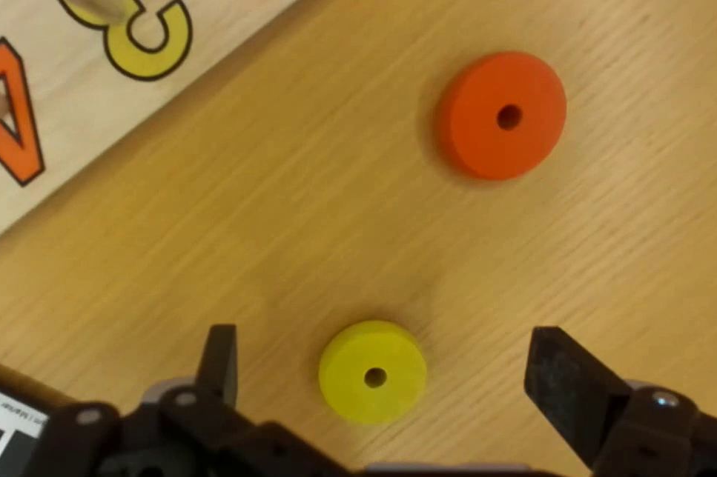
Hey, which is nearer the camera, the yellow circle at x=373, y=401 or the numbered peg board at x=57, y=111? The numbered peg board is closest.
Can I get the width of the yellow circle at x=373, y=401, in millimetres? It measures about 36 mm.
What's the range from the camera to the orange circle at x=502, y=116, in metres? It's about 0.16 m away.
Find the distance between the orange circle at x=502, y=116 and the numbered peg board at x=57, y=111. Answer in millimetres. Straight line: 129 mm.
